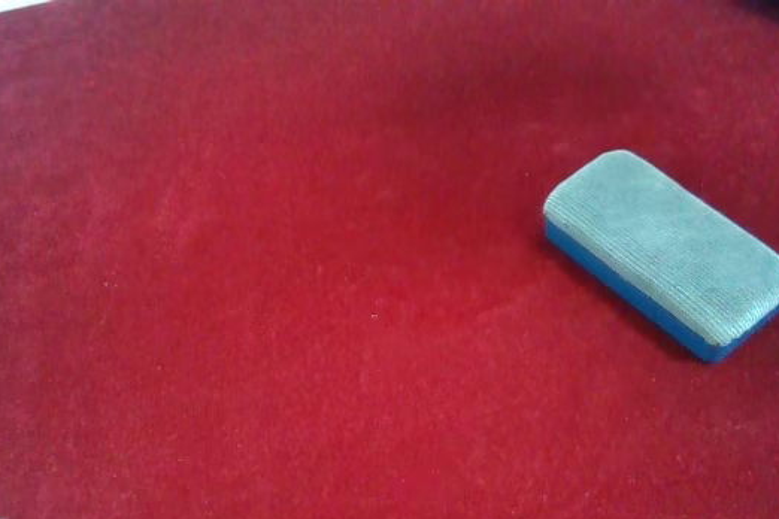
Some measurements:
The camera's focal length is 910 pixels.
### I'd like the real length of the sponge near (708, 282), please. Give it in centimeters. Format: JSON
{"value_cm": 11.1}

